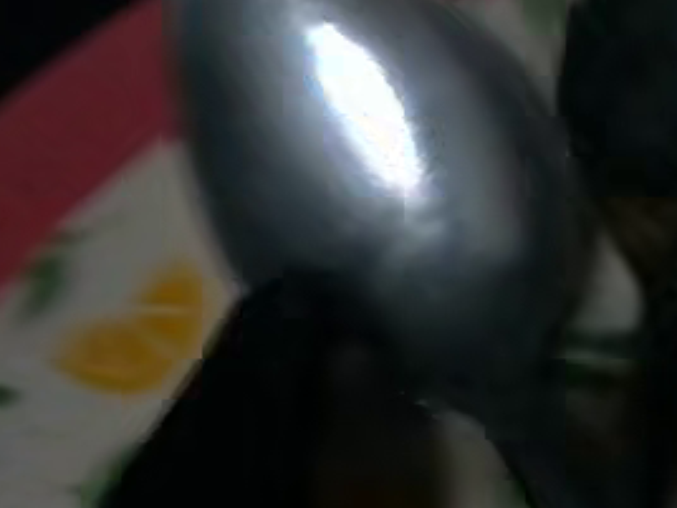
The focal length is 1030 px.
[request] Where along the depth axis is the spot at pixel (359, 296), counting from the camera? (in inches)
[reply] Roughly 4.3 inches.
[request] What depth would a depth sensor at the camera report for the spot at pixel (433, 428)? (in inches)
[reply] Roughly 4.5 inches.
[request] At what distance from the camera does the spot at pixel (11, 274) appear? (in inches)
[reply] Roughly 4.8 inches.
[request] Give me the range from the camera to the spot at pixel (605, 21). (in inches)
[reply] Roughly 4.7 inches.
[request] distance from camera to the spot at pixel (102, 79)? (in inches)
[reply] Roughly 4.9 inches.
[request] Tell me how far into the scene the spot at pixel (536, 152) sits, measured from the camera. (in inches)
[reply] Roughly 4.5 inches.
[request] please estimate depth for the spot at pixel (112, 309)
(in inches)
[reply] Roughly 4.7 inches.
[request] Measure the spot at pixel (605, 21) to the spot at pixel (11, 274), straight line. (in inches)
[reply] Roughly 2.9 inches.
